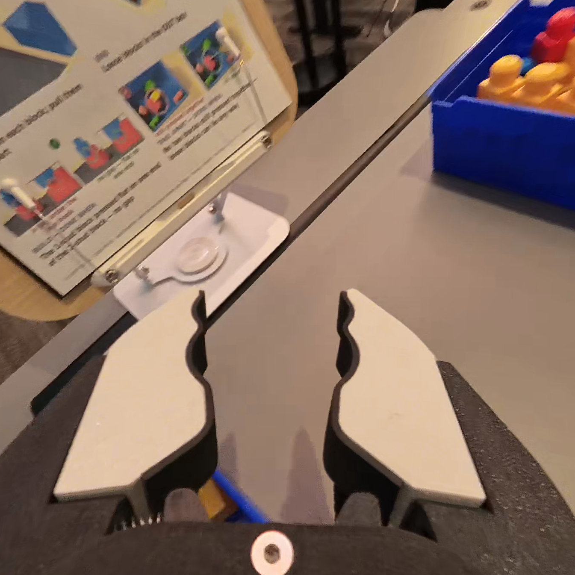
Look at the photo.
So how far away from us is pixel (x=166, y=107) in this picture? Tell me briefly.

Pixel (x=166, y=107) is at a depth of 29.6 centimetres.

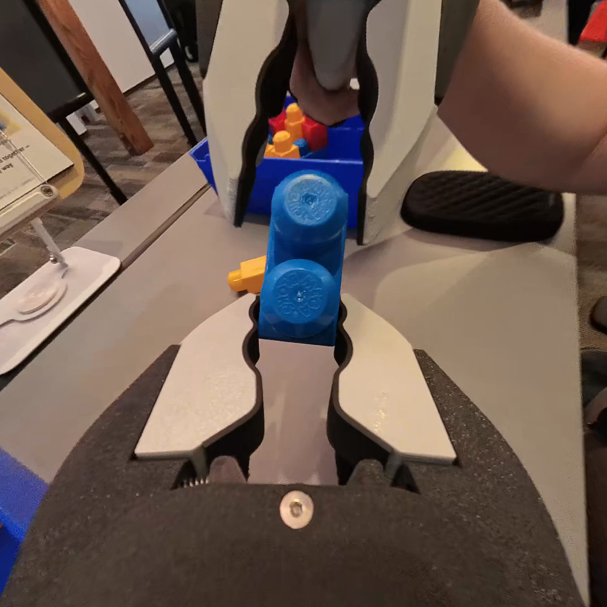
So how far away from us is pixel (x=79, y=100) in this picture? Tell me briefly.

Pixel (x=79, y=100) is at a depth of 79.0 centimetres.

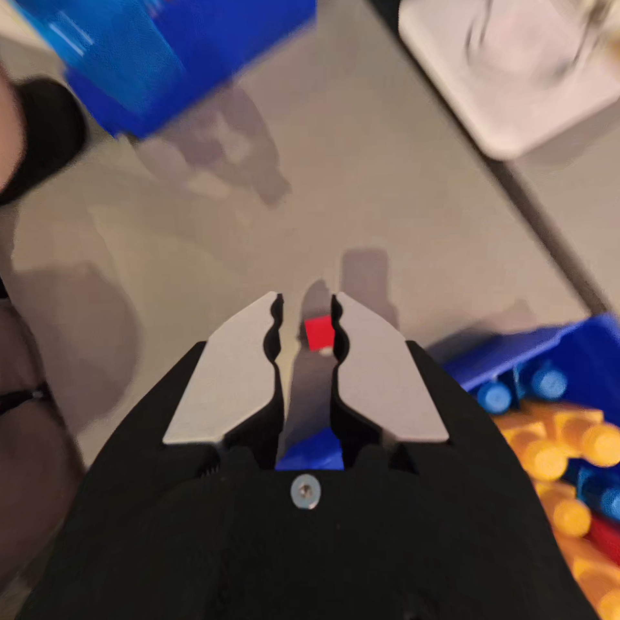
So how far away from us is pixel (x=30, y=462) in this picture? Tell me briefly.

Pixel (x=30, y=462) is at a depth of 26.9 centimetres.

